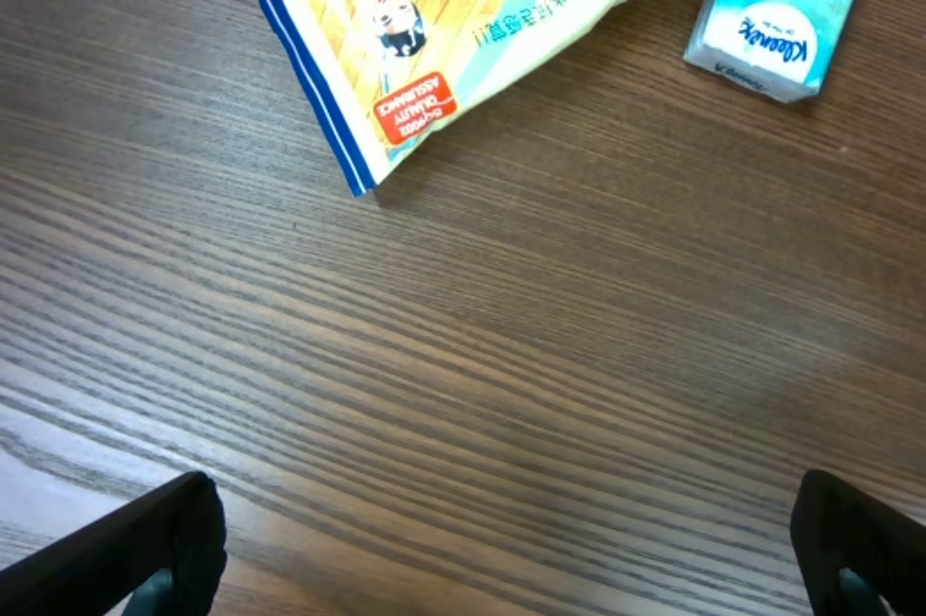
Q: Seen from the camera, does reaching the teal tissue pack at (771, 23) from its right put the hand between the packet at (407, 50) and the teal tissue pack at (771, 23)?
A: no
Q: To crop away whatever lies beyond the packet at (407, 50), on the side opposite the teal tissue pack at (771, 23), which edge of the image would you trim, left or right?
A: left
